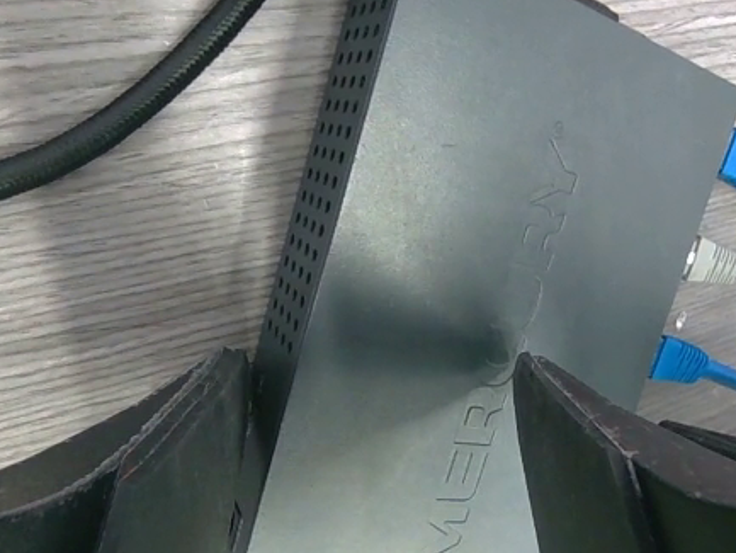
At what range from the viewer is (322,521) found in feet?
0.468

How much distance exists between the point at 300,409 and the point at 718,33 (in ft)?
0.521

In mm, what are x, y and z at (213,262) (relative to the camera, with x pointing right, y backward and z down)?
(-33, -146, -3)

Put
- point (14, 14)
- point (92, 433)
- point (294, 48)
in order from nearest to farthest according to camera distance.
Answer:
point (92, 433)
point (14, 14)
point (294, 48)

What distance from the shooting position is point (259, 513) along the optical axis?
0.136m

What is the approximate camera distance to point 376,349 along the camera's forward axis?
0.452ft

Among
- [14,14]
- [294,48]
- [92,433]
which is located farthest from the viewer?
[294,48]

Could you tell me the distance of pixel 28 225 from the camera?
0.425 ft

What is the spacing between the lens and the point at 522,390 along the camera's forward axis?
0.451 ft

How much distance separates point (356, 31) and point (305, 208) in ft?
0.124

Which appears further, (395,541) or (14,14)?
(395,541)

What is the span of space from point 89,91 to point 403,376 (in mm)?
84

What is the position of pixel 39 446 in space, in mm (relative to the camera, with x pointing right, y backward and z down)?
(-68, -141, 36)

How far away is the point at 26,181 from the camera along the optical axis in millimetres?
123

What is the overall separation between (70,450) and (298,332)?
2.08 inches

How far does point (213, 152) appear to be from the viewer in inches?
5.51

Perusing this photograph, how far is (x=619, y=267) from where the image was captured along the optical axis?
0.158m

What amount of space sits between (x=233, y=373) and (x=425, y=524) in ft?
0.196

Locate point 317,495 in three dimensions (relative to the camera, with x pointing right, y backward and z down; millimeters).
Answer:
(-11, -140, 46)

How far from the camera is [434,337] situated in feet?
0.466

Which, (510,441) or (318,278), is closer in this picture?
(318,278)

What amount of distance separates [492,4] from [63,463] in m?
0.108

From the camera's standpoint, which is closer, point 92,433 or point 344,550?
point 92,433
